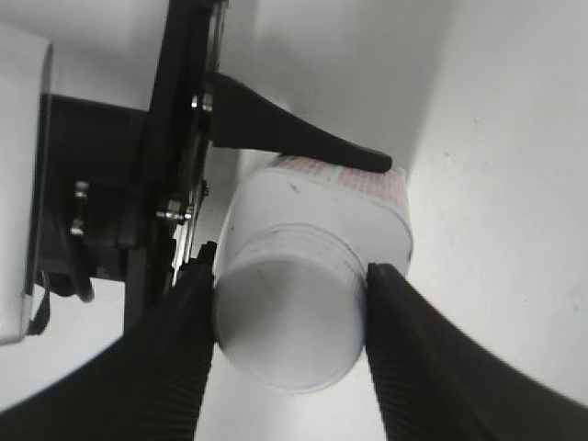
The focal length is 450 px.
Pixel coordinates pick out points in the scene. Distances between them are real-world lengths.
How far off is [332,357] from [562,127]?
0.153m

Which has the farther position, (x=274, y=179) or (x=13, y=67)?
(x=274, y=179)

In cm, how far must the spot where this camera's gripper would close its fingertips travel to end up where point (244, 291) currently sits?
1.3

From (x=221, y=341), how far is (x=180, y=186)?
66mm

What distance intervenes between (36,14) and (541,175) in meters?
0.257

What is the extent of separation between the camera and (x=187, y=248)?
196 mm

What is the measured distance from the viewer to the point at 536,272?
225mm

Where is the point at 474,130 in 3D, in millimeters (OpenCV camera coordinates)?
(81, -33, 206)

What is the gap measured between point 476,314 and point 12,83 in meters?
0.228

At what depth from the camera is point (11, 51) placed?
0.090m

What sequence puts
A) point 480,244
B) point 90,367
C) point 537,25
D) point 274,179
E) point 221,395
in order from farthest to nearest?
1. point 221,395
2. point 480,244
3. point 537,25
4. point 274,179
5. point 90,367

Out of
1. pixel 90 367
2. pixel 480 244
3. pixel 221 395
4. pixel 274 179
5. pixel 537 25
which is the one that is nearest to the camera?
pixel 90 367

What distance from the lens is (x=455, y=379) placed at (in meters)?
0.070

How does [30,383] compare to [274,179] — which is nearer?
[274,179]

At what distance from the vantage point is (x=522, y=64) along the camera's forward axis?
19.2 cm

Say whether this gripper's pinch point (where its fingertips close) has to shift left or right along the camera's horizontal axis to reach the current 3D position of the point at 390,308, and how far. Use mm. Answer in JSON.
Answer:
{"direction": "right", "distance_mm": 21}

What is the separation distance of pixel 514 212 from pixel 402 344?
0.155m

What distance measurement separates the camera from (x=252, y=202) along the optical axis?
5.56 inches

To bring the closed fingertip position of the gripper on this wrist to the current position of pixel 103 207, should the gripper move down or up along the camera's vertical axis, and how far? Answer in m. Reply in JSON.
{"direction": "up", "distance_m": 0.024}

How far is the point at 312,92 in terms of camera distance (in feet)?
0.706

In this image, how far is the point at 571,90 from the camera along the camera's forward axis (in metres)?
0.192

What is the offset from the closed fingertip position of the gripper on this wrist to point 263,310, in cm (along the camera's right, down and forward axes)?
(-0.7, 0.2, -0.4)

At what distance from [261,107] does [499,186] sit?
123 millimetres

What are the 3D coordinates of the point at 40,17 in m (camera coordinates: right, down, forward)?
(-0.128, -0.093, 0.228)

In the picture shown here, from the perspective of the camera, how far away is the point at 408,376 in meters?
0.085

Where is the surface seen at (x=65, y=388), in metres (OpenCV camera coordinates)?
(-0.035, 0.028, 0.068)

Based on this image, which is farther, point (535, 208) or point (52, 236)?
point (535, 208)
